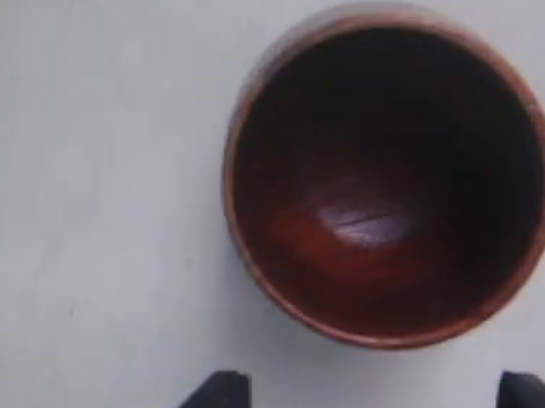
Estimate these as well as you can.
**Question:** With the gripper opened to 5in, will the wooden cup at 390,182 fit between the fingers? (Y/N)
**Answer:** Y

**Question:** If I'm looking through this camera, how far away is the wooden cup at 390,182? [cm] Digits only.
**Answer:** 20.3

